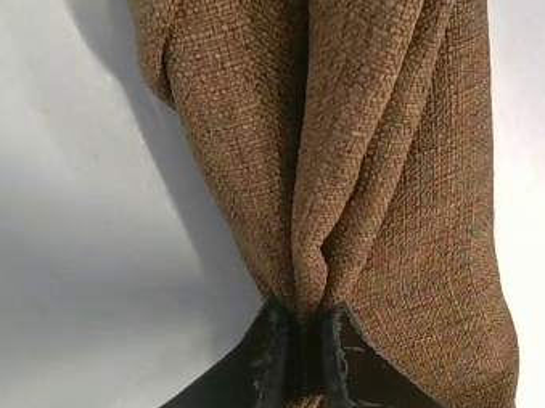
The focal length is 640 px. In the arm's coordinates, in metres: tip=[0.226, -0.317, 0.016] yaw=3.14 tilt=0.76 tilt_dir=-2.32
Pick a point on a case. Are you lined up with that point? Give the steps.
Case: at (340, 87)
Where the gripper would land, going straight down: (289, 288)
Gap right in the picture ≈ -0.004 m
Gap up in the picture ≈ 0.051 m
Picture right, in the arm's axes = (cos(yaw), sin(yaw)) = (cos(3.14), sin(3.14)) = (-1.000, 0.002)
Picture up, in the arm's axes = (-sin(yaw), cos(yaw)) = (-0.002, -1.000)
Move = gap right × picture right + gap up × picture up = -0.004 × (-1.000, 0.002) + 0.051 × (-0.002, -1.000) = (0.004, -0.051) m
Goal = tip + move = (0.226, -0.317) + (0.004, -0.051) = (0.230, -0.368) m
Length of the move = √(0.004² + (-0.051)²) = 0.051 m
Lined up (within 0.02 m)? 0.051 ≥ 0.02, so no
